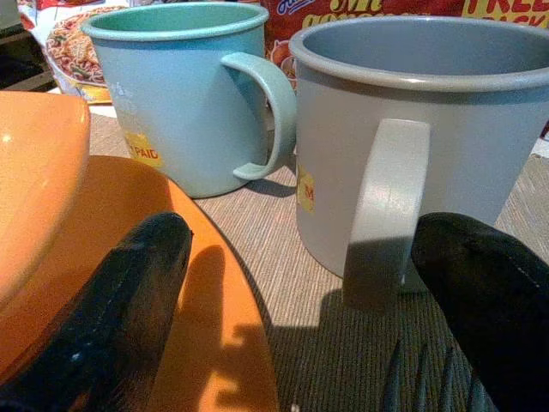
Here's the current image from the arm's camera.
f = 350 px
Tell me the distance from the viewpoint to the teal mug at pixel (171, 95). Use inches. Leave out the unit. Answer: 5.3
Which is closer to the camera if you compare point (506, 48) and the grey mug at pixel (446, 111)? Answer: grey mug at pixel (446, 111)
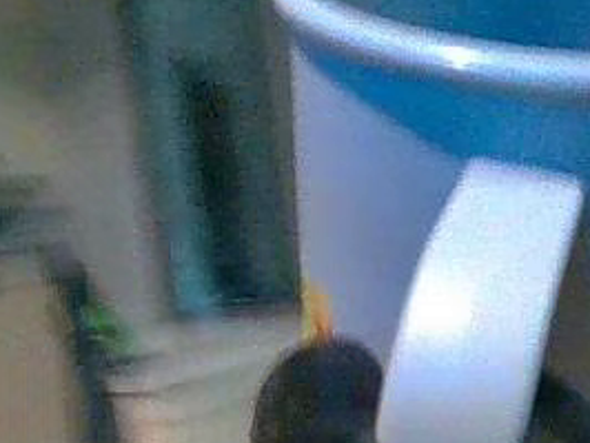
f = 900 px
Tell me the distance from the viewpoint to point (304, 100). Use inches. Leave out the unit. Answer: 4.3
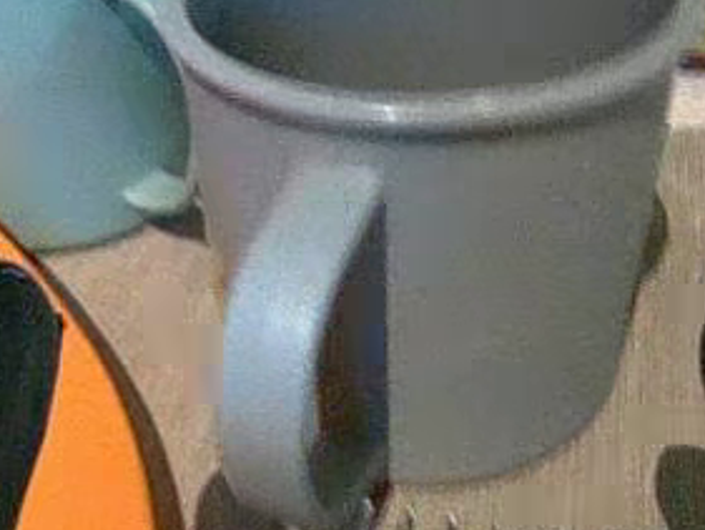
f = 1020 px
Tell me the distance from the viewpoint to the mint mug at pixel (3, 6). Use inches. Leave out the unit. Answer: 7.2
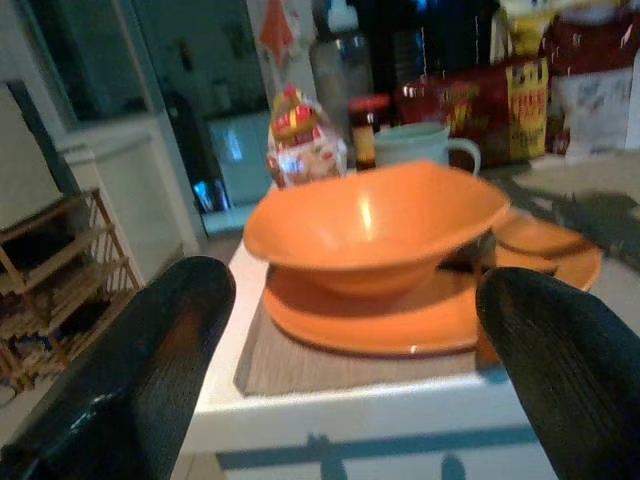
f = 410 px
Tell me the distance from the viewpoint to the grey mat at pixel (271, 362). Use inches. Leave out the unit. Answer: 9.8
